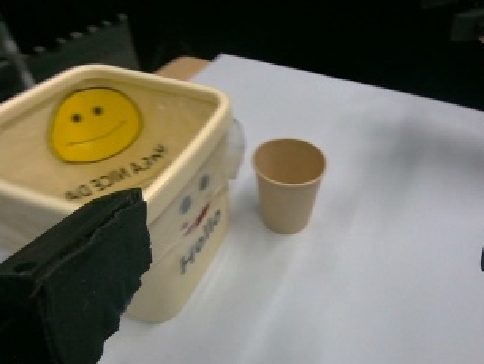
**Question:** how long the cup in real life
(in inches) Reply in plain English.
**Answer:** Roughly 3.9in at its longest.

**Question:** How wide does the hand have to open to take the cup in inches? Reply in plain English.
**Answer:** Just about 2.2in.

